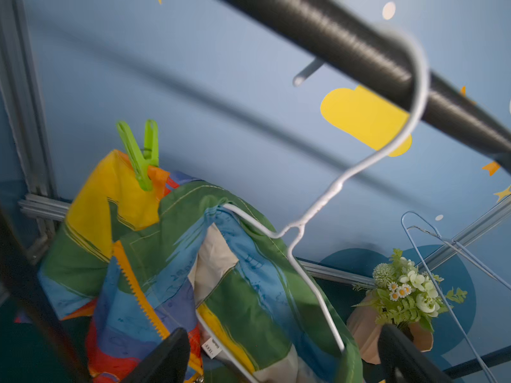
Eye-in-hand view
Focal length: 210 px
[request] how much to nudge the hand left or right for the rainbow-striped fabric jacket near 247,291
[reply] 30 millimeters to the left
[request] how much to nudge the hand left or right for the lime-green plastic clothespin near 140,155
[reply] 119 millimeters to the left
[request] Where does the lime-green plastic clothespin near 140,155 lie vertically with respect to the gripper's line of approach, according to the wrist camera?
[reply] 43 millimeters up
[request] If the gripper moves 300 millimeters in the direction it points, is it still short of the lime-green plastic clothespin near 140,155, or not? Return a boolean.
[reply] False
[request] Does the TCP fall short of the rainbow-striped fabric jacket near 247,291 after 40 millimeters along its heading? Return a boolean.
[reply] True
